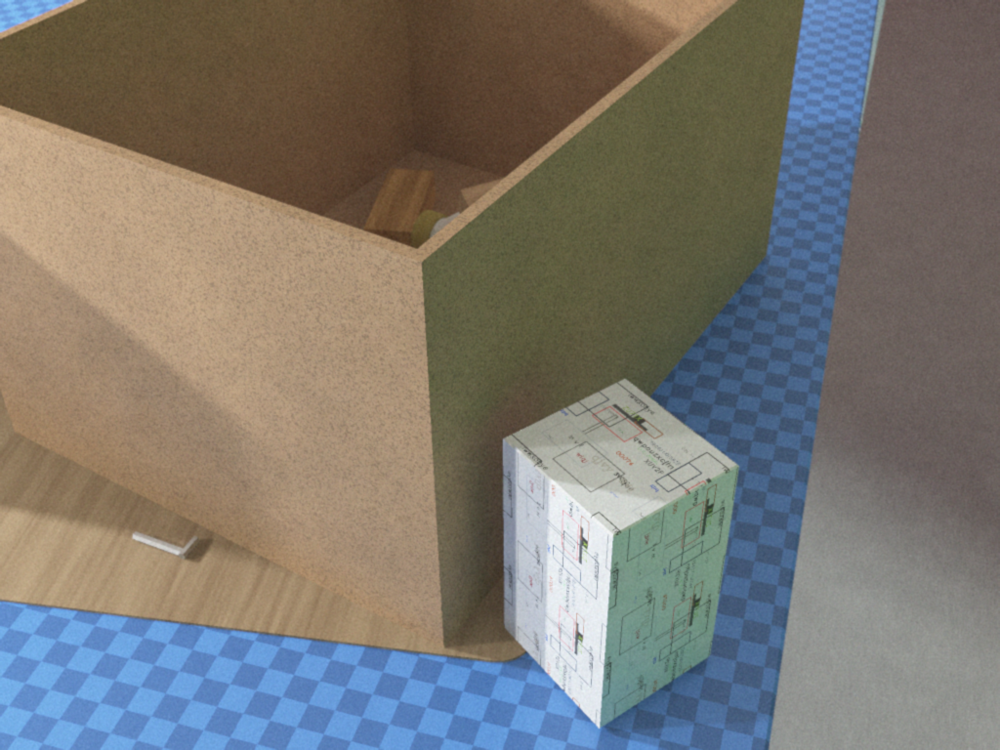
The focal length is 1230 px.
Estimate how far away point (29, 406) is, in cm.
68.4
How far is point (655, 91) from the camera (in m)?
0.58
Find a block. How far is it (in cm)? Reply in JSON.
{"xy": [401, 203], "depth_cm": 85.8}
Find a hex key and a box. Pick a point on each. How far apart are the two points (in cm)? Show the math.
Hex key: at (168, 546), depth: about 63.5 cm
Box: at (614, 546), depth: about 47.7 cm
Offset across the image: about 21.7 cm
Depth offset = 63.5 - 47.7 = 15.8 cm
Straight-line distance = sqrt(offset across the image^2 + depth offset^2) = sqrt(21.7^2 + 15.8^2) = 26.8 cm
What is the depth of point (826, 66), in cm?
109.0
